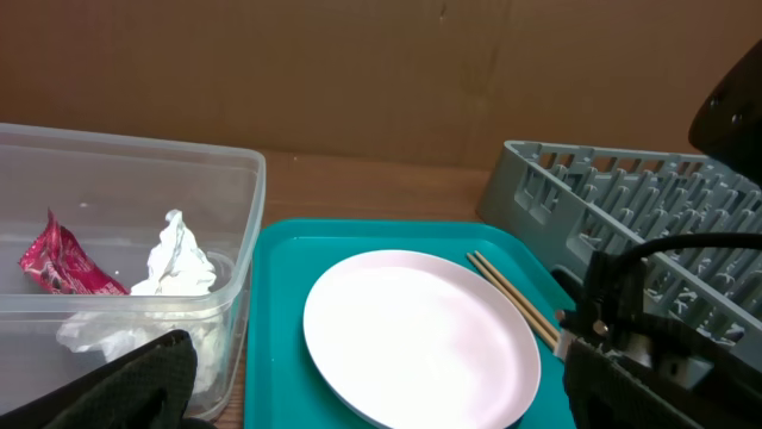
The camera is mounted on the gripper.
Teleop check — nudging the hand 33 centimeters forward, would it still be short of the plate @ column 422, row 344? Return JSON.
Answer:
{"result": false}
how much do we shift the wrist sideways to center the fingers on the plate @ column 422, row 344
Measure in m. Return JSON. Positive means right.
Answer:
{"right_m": 0.033}
